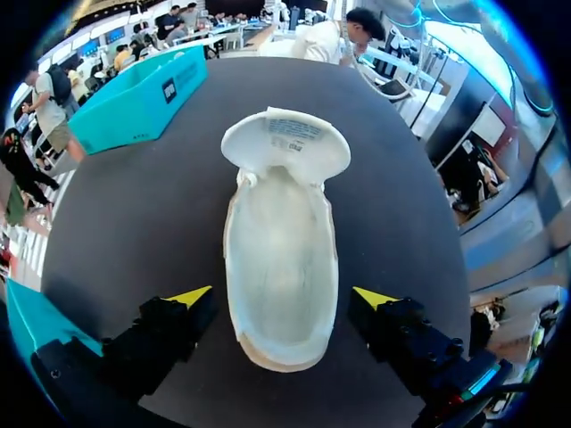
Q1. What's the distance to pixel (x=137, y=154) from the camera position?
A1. 29.3 centimetres

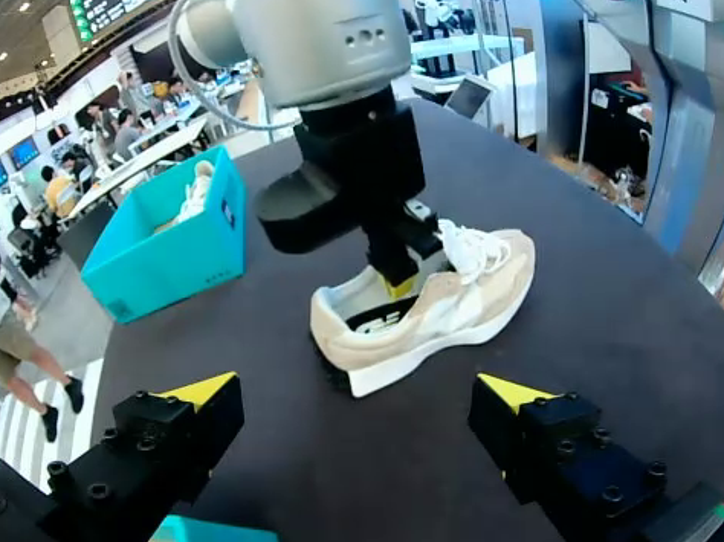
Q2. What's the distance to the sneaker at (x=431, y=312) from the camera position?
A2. 28.8 centimetres

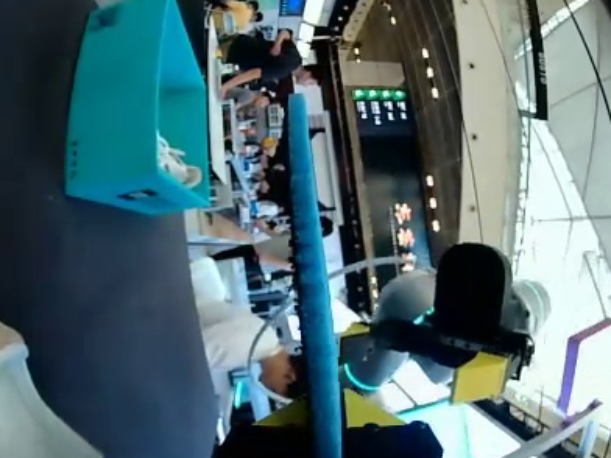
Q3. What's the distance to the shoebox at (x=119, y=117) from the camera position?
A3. 34.9 centimetres

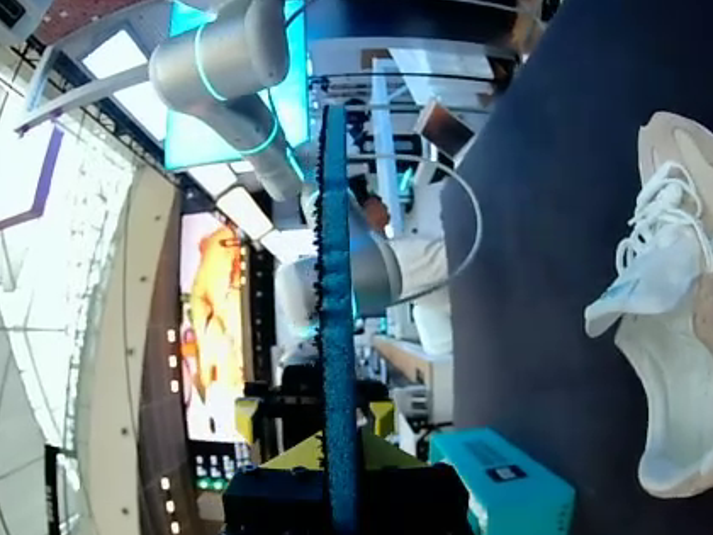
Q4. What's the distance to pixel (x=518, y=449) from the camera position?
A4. 54.6 centimetres

